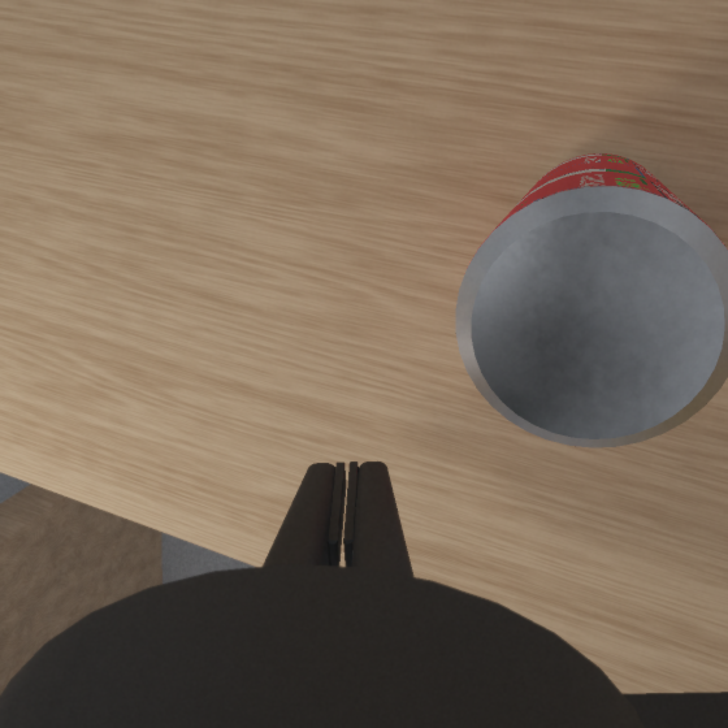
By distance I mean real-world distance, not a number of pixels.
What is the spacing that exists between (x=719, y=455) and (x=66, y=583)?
1.423 meters

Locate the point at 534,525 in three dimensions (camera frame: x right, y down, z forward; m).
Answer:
(0.080, 0.076, 0.288)

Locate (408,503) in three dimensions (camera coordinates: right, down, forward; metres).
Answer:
(0.022, 0.070, 0.307)

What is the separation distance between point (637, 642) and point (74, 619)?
1.438 metres

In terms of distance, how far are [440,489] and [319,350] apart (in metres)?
0.089

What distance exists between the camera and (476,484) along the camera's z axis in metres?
0.290

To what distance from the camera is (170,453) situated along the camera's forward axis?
348mm

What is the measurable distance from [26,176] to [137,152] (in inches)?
2.78

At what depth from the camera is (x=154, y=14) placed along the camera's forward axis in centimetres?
26.2

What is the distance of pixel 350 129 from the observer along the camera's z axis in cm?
25.2

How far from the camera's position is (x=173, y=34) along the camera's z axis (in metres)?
0.262

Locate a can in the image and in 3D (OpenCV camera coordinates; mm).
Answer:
(597, 307), at (43, -11, 115)

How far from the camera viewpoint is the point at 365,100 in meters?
0.246

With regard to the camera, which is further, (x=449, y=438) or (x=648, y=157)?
(x=449, y=438)

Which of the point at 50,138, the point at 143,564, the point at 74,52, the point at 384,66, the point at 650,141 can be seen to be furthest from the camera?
the point at 143,564

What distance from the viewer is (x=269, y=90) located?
25.7 centimetres

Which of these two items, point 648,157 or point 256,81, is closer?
point 648,157

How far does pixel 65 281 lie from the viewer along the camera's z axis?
0.330 metres
